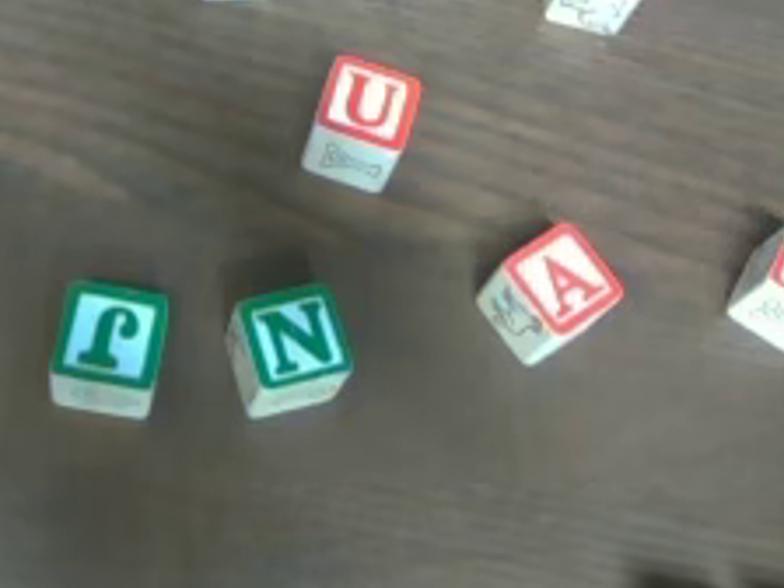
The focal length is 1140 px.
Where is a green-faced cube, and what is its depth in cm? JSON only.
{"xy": [106, 355], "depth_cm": 32.8}
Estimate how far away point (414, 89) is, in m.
0.380
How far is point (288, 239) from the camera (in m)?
0.384
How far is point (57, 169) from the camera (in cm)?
38.5
